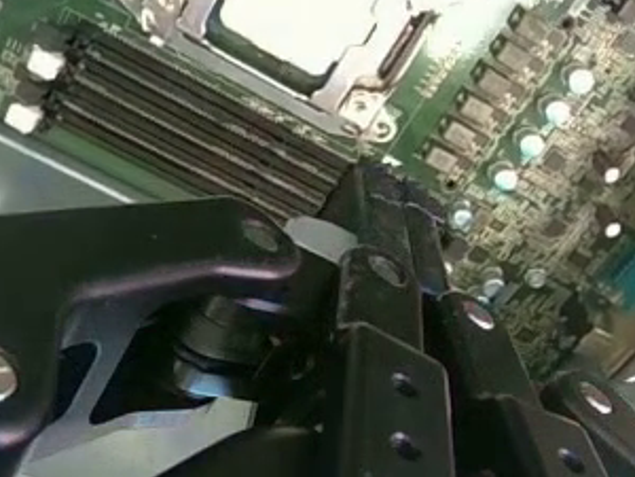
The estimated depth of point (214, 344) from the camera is 107 millimetres.
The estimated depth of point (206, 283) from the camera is 100 millimetres.
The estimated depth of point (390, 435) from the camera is 82 millimetres.
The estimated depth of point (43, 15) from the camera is 270 millimetres.
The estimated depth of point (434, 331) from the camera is 121 millimetres.
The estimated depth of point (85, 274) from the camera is 87 millimetres.
